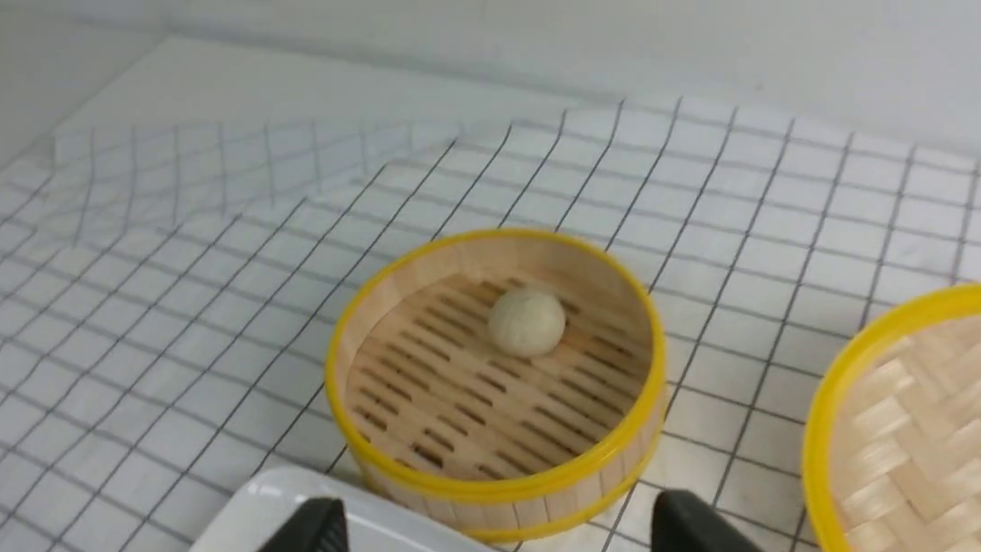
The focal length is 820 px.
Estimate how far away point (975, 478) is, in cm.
45.0
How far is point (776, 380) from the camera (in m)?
0.55
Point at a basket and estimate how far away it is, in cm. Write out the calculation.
Pixel: (502, 441)
Endpoints: (326, 388), (663, 382)
Apparent span = sqrt((663 - 326)**2 + (388 - 382)**2) = 337 px
True span ~ 21.0 cm
Distance = focal length * true span / apparent span = 820 * 21.0 / 337 = 51.1 cm
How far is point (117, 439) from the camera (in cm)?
61.5
